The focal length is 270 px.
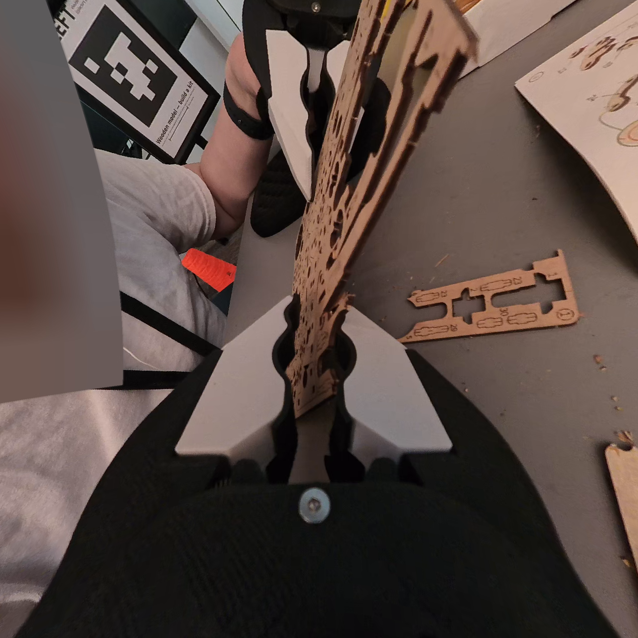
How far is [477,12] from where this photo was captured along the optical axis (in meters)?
0.162

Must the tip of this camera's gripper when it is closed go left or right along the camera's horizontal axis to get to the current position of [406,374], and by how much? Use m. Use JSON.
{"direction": "right", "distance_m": 0.029}

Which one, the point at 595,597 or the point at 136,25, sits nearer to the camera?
the point at 595,597

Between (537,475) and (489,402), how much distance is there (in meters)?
0.027

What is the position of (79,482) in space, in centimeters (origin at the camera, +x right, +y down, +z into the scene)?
(-20.0, 13.6, 22.3)

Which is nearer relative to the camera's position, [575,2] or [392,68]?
[575,2]

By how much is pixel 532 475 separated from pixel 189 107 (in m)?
0.926

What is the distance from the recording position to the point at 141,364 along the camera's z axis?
271mm

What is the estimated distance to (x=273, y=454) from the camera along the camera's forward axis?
73mm

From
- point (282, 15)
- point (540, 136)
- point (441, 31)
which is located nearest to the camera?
point (441, 31)

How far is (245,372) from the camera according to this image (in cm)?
8.5

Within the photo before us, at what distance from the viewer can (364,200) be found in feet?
0.271

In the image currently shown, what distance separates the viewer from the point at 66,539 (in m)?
0.184

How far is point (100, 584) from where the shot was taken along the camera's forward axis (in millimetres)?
41

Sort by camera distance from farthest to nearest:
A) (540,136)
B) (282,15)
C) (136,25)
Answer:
(136,25), (282,15), (540,136)

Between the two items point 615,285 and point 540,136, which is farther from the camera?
point 540,136

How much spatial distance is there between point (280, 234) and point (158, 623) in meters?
0.284

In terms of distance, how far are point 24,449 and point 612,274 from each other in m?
0.368

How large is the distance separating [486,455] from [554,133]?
0.165m

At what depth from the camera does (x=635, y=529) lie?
7.5 cm

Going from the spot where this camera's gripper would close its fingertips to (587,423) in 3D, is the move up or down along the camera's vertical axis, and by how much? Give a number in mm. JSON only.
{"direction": "down", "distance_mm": 48}

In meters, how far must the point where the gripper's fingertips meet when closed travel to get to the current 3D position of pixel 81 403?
0.239

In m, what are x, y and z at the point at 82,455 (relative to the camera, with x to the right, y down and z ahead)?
(-0.199, 0.115, 0.225)

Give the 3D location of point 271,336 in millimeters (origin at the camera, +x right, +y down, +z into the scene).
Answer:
(-18, 6, 101)

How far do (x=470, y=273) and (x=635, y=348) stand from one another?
6.4 centimetres

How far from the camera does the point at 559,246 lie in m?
0.115

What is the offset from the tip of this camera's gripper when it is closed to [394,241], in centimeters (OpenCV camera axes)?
(5.2, -3.9, 2.5)
